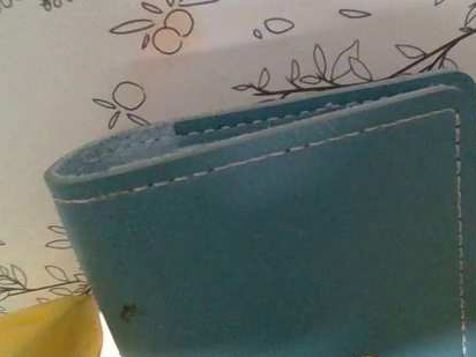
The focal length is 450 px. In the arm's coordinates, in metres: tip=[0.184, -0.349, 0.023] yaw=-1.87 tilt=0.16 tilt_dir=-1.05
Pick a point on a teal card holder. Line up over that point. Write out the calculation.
Teal card holder: pixel (274, 245)
Where the gripper would land: (288, 313)
Offset right in the image ≈ -0.003 m
Offset up in the image ≈ 0.024 m
Image right, in the arm's axes = (cos(yaw), sin(yaw)) = (cos(-1.87), sin(-1.87)) = (-0.295, -0.956)
Image up, in the arm's axes = (-sin(yaw), cos(yaw)) = (0.956, -0.295)
Move = offset right × image right + offset up × image up = -0.003 × (-0.295, -0.956) + 0.024 × (0.956, -0.295) = (0.024, -0.004) m
Target = tip + move = (0.184, -0.349) + (0.024, -0.004) = (0.208, -0.353) m
Length of the move = √(0.024² + (-0.004)²) = 0.024 m
Lined up to begin with (within 0.02 m)? 0.024 ≥ 0.02, so no
